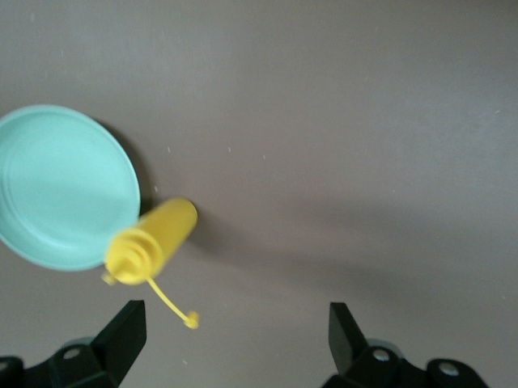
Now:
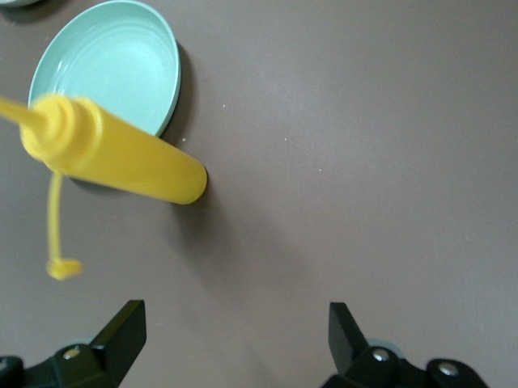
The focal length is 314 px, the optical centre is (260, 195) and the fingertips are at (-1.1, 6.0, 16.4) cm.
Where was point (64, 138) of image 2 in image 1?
[148, 262]
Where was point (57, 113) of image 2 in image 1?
[134, 254]
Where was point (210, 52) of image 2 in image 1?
[127, 113]
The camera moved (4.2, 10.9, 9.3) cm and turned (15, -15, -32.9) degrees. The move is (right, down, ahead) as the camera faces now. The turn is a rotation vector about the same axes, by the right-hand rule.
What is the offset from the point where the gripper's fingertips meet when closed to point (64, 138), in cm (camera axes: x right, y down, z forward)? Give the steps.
In image 1: (148, 262)
Lens distortion: small
With the camera's turn undone = (148, 262) rotated by (-15, 15, 32.9) degrees = (186, 291)
Disparity in y = 291 - 138 = 153 px
Pixels from centre = 291 - 195 = 96 px
Depth = (focal length * move down - pixels from centre * move ahead) / disparity = (314 * 10.9 - 96 * 9.3) / 153 = (3422.6 - 892.8) / 153 = 2529.8 / 153 = 16.5 cm
Right of the camera = (x - centre x) * depth / focal length = (64 - 260) * 16.5 / 314 = -10.3 cm
Down from the camera = (y - centre y) * depth / focal length = (138 - 195) * 16.5 / 314 = -3.0 cm
Offset = (right, down, depth) - fingertips = (-10.3, -3.0, 16.5) - (-1.1, 6.0, 16.4) = (-9.2, -9.0, 0.1) cm
Between the fingers? no
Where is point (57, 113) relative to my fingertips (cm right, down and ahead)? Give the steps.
In image 1: (134, 254)
Lens distortion: small
With the camera's turn undone = (134, 254) rotated by (-15, 15, 32.9) degrees = (180, 276)
Disparity in y = 276 - 113 = 163 px
Pixels from centre = 276 - 195 = 81 px
Depth = (focal length * move down - pixels from centre * move ahead) / disparity = (314 * 10.9 - 81 * 9.3) / 163 = (3422.6 - 753.3) / 163 = 2669.3 / 163 = 16.4 cm
Right of the camera ≈ -10.8 cm
Down from the camera ≈ -4.3 cm
Offset = (right, down, depth) - fingertips = (-10.8, -4.3, 16.4) - (-1.1, 6.0, 16.4) = (-9.7, -10.3, 0.0) cm
Between the fingers? no
